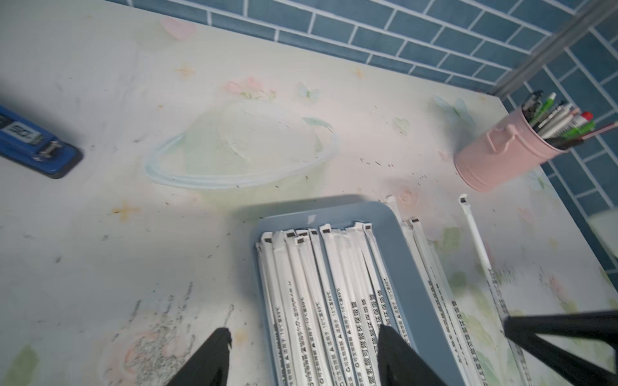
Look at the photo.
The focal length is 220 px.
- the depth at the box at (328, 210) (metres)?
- 0.257 m
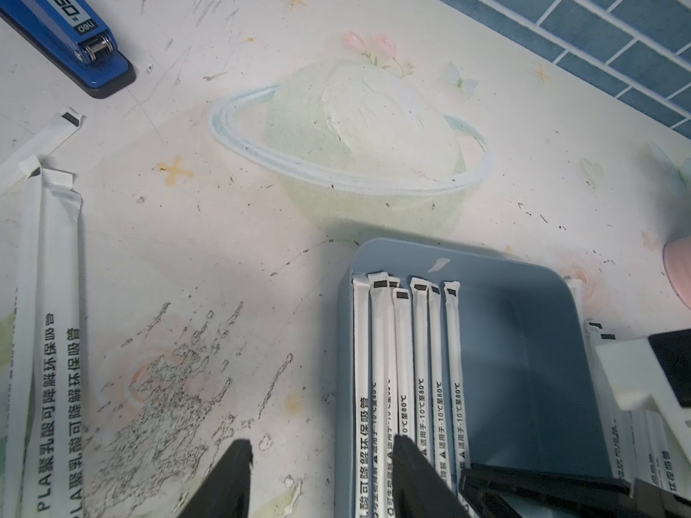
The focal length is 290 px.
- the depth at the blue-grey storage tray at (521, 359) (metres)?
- 0.252 m
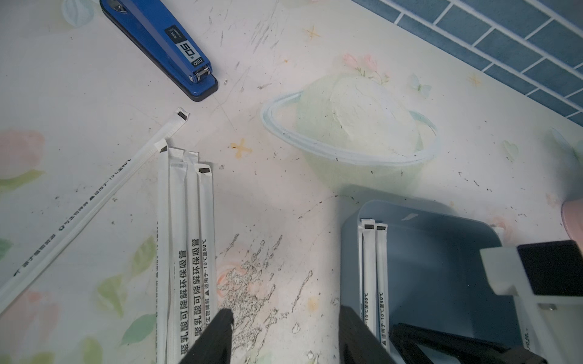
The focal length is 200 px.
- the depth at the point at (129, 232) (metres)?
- 0.180 m
